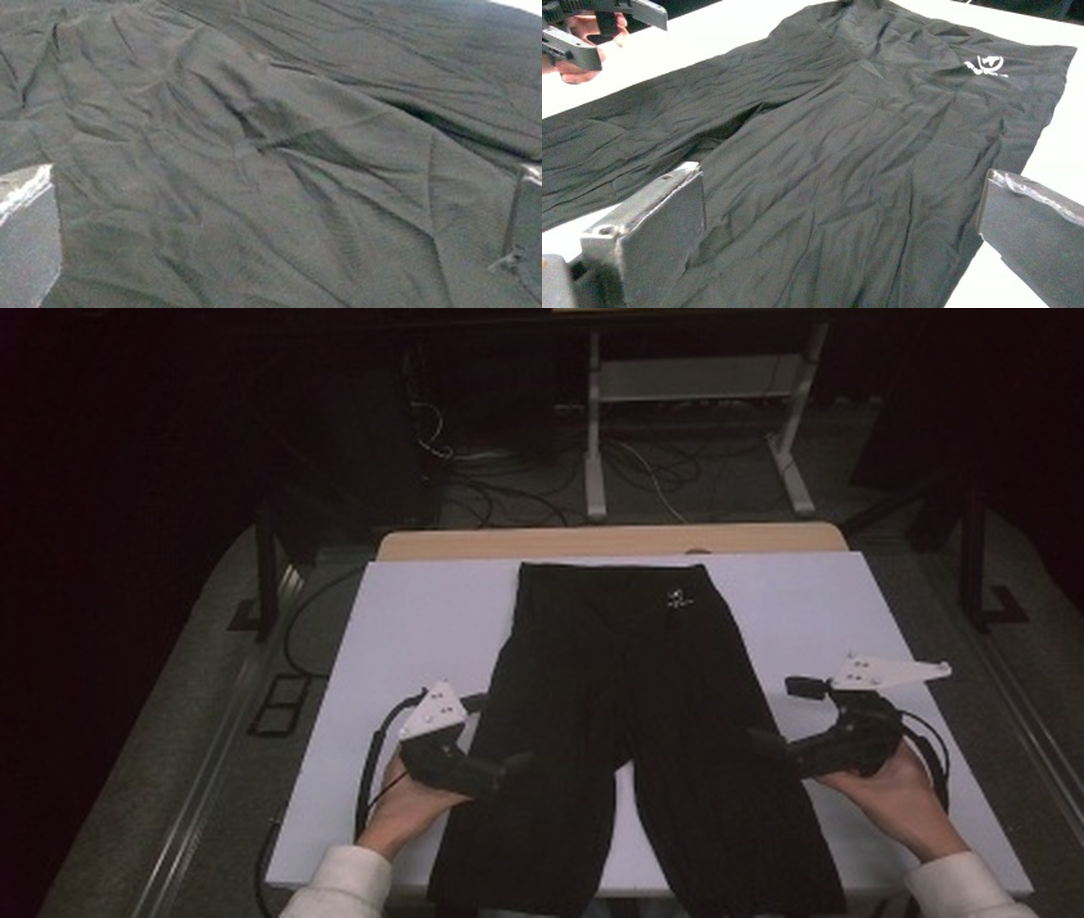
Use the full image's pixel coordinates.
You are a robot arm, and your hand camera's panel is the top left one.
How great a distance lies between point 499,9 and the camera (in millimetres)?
351

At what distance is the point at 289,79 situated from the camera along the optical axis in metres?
0.233

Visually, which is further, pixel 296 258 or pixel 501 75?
pixel 501 75

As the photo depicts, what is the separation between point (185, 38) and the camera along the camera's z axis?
26.2 centimetres

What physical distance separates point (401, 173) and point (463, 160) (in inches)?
1.28

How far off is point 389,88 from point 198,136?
113 millimetres

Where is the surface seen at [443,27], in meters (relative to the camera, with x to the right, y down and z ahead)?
(0.119, -0.088, 0.321)

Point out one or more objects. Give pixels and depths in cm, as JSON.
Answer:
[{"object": "wrinkled fabric", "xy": [249, 140], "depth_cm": 21.2}]

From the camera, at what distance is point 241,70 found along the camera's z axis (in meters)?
0.243

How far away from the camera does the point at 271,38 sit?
0.916ft

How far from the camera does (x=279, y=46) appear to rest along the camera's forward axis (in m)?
0.274

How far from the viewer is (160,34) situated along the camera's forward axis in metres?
0.263

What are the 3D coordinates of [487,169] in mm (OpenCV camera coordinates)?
(98, 7, 211)

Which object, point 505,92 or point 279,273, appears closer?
point 279,273

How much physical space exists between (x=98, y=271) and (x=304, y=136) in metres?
0.108

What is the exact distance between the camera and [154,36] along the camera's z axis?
0.261 m

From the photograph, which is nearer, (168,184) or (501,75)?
(168,184)

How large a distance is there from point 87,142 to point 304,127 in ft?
0.326
